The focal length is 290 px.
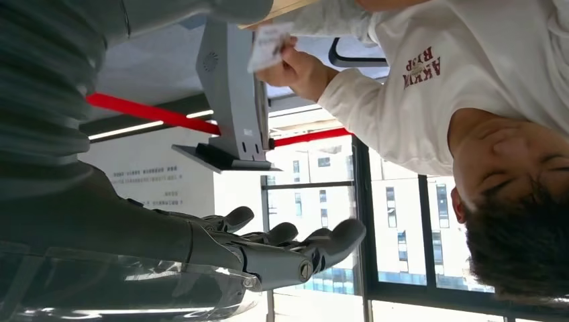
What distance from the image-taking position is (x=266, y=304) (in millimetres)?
3699

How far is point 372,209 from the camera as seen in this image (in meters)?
3.233

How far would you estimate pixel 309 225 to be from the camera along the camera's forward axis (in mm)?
3607

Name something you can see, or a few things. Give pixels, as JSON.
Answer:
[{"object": "white card", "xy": [270, 45]}]

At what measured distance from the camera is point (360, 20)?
878mm

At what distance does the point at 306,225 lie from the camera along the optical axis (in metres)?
3.627

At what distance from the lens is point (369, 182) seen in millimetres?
3258

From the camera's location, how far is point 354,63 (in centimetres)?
100.2
